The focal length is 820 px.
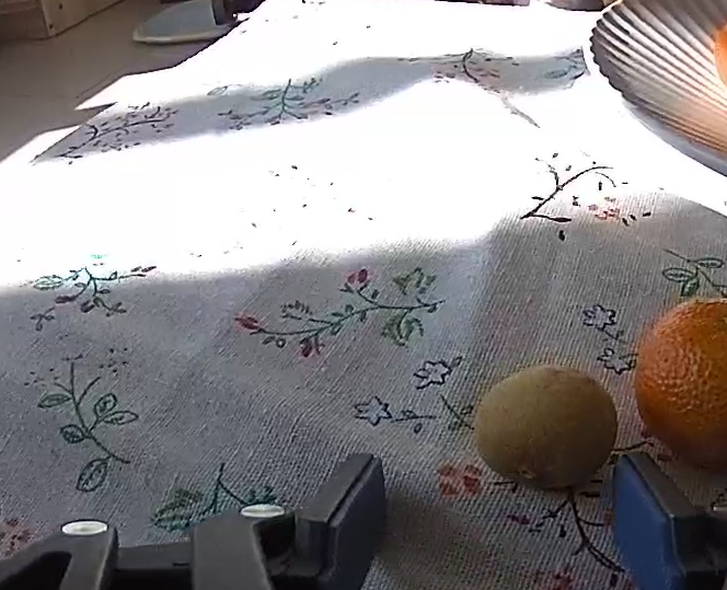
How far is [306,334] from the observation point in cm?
20.8

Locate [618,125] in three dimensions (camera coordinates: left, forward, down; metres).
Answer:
(-0.087, 0.267, -0.059)

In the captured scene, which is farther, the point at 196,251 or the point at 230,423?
the point at 196,251

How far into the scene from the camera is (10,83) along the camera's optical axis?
56.83 inches

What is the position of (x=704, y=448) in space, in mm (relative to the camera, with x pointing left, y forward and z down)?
(-68, 151, 31)

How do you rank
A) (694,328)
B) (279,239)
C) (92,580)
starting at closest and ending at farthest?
(92,580)
(694,328)
(279,239)

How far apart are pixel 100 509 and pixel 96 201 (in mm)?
140

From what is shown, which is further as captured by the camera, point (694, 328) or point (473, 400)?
point (473, 400)

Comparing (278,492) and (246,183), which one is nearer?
(278,492)

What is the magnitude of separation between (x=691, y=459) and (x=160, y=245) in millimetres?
168

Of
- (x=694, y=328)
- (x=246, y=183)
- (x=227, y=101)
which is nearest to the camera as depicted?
(x=694, y=328)

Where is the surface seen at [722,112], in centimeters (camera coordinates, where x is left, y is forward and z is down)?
(-11.9, 25.1, -6.2)

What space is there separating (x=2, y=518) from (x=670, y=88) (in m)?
0.234

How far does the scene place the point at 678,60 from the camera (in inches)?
10.53

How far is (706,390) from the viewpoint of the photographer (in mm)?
149

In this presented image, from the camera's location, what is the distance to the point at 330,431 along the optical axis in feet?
0.591

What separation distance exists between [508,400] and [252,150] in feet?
0.558

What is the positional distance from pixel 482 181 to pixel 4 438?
0.156m

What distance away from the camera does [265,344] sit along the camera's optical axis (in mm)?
205

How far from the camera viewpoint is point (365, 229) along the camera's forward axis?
23.9 cm

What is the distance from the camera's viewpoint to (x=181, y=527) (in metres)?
0.164

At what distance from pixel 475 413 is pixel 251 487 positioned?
0.050 m

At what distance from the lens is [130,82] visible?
1.313m
